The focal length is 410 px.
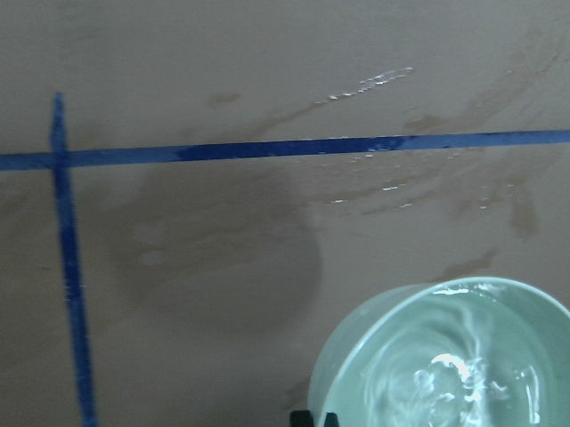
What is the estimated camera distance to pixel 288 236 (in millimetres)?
280

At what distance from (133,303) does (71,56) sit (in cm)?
15.6

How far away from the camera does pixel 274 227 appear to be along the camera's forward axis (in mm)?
278

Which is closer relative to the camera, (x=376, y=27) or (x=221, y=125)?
(x=221, y=125)

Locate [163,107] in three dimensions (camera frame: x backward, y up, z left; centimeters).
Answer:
(-26.2, 6.9, 7.7)

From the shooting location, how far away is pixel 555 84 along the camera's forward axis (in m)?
0.320

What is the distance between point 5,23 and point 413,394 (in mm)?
305

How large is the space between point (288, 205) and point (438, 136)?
123 mm

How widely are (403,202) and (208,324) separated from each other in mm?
159

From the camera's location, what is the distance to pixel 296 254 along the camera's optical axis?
281 millimetres

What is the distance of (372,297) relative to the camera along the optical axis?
0.293 metres

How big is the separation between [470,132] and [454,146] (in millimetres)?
17

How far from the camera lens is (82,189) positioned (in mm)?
254

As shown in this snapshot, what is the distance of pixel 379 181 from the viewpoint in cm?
29.2

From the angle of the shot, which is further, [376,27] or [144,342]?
[376,27]

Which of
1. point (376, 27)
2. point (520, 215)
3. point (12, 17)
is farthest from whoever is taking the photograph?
point (520, 215)

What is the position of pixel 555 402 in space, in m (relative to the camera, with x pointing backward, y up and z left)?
(-0.197, -0.090, -0.129)

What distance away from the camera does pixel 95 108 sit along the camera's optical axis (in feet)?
0.834

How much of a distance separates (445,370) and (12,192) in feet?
0.857

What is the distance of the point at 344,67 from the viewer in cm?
28.6

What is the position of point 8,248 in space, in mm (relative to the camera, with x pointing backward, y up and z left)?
(-247, -20, 166)

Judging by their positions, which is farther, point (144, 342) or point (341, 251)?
point (341, 251)

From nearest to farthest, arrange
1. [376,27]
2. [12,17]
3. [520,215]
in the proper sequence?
[12,17]
[376,27]
[520,215]
